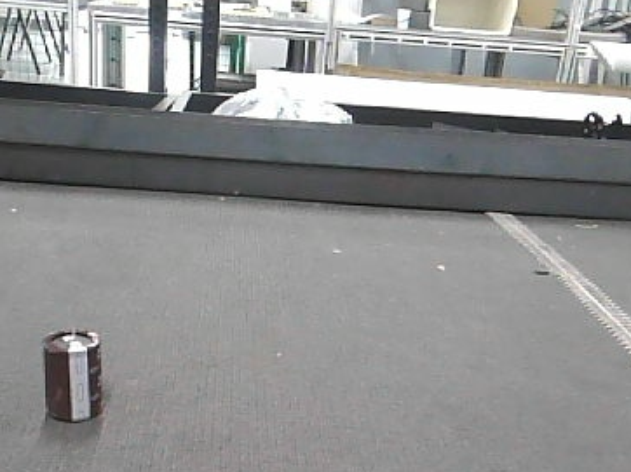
Input: To tow the cylindrical capacitor located at (74, 370) further from the centre of the photo, which side of it should the rope be tied to, right or left?
Output: Left.
Input: Suppose the right side of the image were blacked out. Would the cylindrical capacitor located at (74, 370) be hidden?
Output: No.
